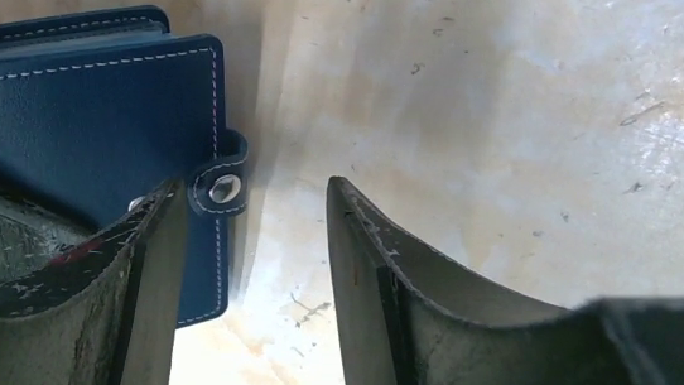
how far left-right is the card holder at <72, 101> relative to the hand
Report lengths in centimeters. Positive means right. -4.7
